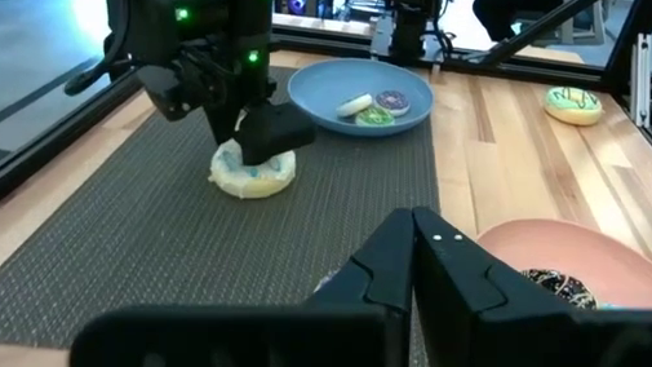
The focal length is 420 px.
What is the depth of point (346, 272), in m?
0.07
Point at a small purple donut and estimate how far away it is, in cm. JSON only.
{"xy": [391, 100], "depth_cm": 59.7}
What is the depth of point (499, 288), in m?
0.06
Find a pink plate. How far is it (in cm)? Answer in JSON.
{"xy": [537, 243], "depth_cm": 39.1}
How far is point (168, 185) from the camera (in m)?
0.42
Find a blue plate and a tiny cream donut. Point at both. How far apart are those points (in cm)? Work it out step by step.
Blue plate: at (337, 79), depth ≈ 64.4 cm
Tiny cream donut: at (572, 105), depth ≈ 63.3 cm
Offset in the image plane ≈ 36.0 cm
Depth offset = 64.4 − 63.3 = 1.1 cm
Distance = √(offset in the image plane² + depth offset²) = √(36.0² + 1.1²) = 36.0 cm
